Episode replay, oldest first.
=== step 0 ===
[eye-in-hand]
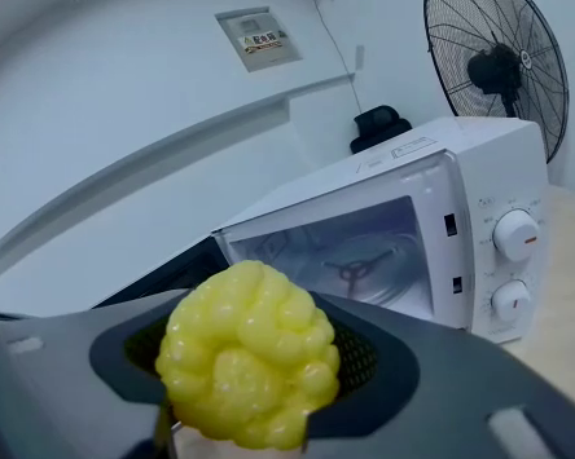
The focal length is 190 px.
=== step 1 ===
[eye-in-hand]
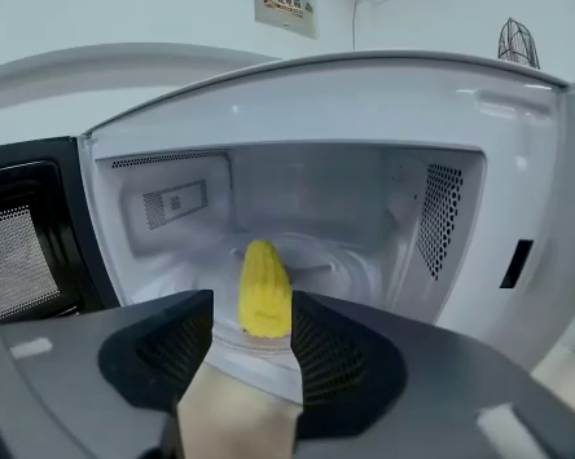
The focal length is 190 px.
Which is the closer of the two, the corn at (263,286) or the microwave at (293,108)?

microwave

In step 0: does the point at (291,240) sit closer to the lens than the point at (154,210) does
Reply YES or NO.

YES

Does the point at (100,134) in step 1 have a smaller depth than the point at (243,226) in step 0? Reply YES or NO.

YES

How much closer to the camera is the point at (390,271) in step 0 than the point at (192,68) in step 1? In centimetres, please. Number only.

36.6

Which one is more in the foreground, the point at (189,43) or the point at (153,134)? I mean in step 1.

point at (153,134)

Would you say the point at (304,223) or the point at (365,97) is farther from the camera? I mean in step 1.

point at (304,223)

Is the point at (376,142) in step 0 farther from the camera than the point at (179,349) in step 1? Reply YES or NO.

YES

